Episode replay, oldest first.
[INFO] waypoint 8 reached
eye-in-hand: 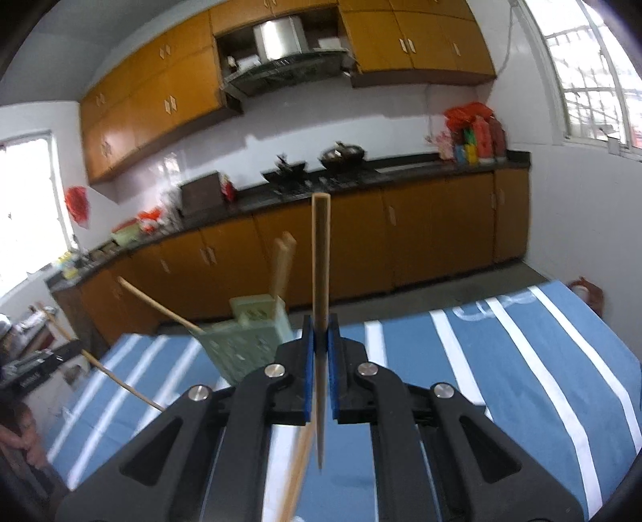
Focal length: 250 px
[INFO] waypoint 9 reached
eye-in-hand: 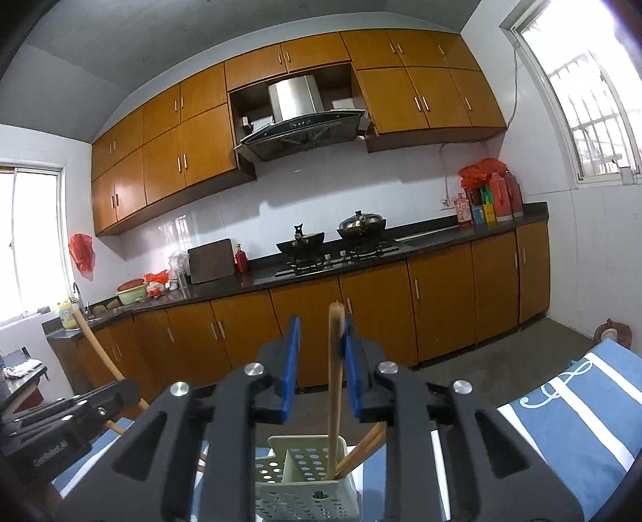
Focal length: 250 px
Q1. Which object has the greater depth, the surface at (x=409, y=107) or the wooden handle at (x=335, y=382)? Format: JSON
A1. {"value": "surface at (x=409, y=107)"}

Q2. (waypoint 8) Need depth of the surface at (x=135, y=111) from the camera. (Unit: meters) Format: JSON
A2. {"value_m": 1.244}

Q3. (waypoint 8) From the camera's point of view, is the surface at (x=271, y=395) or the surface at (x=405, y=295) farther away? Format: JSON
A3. {"value": "surface at (x=405, y=295)"}

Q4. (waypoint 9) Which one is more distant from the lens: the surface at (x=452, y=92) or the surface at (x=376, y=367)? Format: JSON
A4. {"value": "surface at (x=452, y=92)"}

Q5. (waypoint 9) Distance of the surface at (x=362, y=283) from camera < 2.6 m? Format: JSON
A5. {"value": true}

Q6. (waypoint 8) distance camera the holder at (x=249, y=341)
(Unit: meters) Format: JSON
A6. {"value_m": 0.300}

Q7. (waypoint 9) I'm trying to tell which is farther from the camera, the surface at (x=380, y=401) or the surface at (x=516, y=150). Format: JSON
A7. {"value": "surface at (x=516, y=150)"}

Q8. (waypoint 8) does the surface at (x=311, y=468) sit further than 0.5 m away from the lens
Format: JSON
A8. {"value": false}

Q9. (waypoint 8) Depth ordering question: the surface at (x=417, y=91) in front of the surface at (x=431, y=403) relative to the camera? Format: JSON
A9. {"value": false}

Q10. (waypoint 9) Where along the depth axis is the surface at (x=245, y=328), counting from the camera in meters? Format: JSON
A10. {"value_m": 1.343}

